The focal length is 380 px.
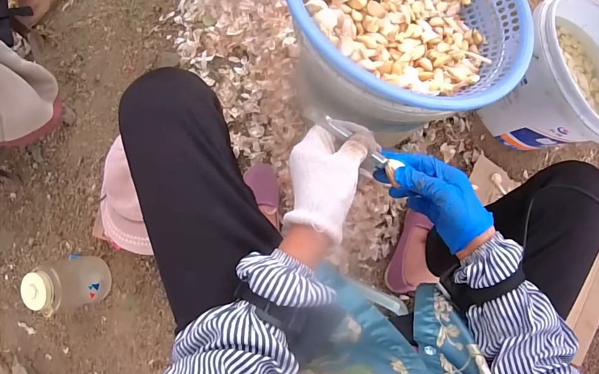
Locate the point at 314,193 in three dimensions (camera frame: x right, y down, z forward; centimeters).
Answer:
(1.5, 0.6, 36.3)

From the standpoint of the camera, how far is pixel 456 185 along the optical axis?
0.38 m

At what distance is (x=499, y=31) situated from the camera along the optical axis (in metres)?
0.49

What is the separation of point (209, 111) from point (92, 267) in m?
0.55

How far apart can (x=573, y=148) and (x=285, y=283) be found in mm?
979

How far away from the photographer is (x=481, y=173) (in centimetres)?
80.5

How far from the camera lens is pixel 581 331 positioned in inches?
30.70

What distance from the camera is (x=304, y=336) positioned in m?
0.36

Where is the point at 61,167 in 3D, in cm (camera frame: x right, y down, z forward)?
(-57.0, -7.3, 78.9)

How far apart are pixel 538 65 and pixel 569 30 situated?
272mm

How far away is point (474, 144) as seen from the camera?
2.721 ft

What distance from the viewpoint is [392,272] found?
2.450 ft

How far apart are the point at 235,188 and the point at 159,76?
5.86 inches

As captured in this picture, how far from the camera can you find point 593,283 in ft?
2.68

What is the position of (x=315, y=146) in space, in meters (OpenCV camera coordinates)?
(0.016, -0.041, 0.385)

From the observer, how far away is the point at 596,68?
2.140ft
